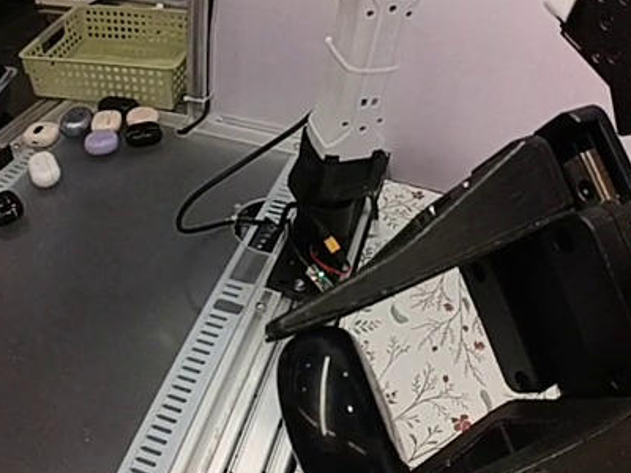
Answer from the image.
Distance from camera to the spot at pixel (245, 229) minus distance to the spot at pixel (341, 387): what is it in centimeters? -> 51.8
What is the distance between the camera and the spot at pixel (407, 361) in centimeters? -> 50.7
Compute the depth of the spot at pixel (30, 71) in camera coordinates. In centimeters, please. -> 79.1
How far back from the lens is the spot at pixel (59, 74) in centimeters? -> 78.7
